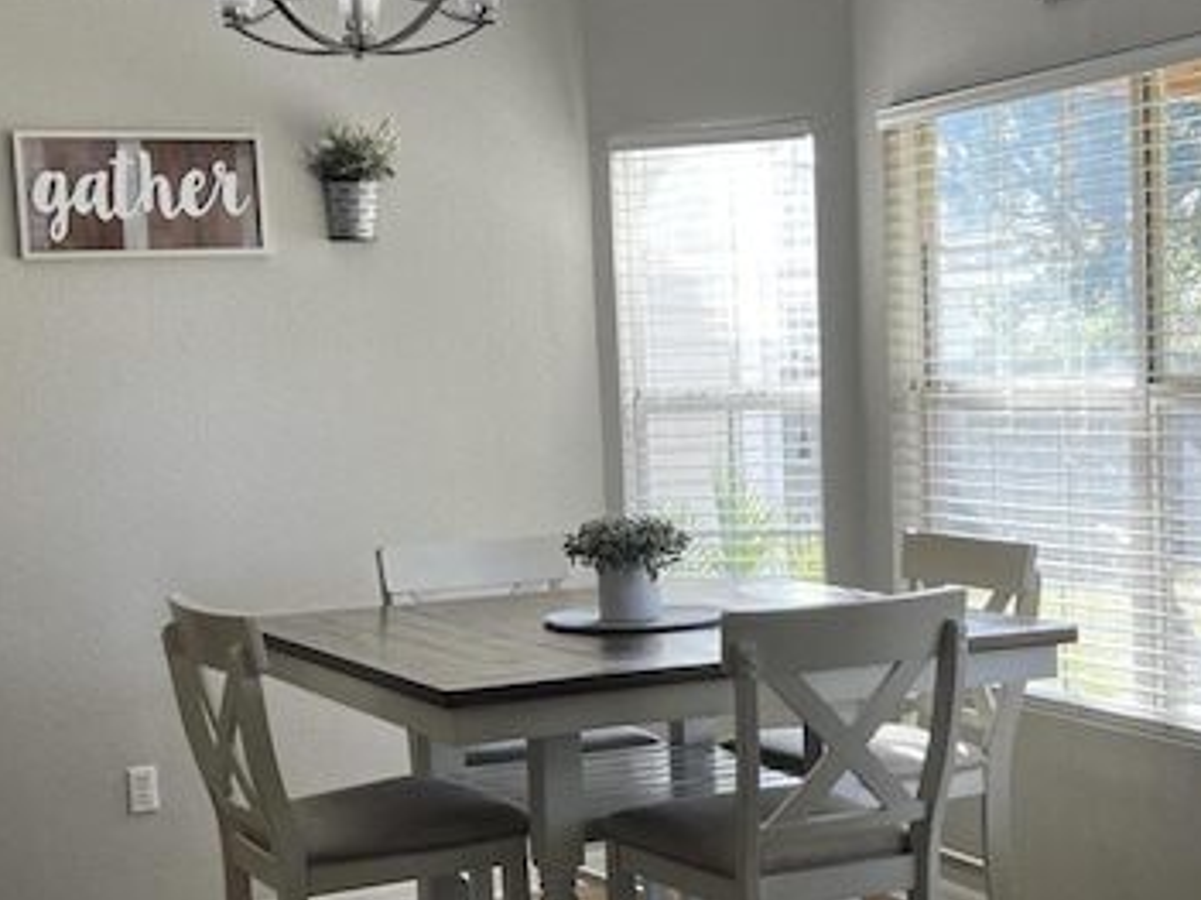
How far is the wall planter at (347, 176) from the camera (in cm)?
515.2
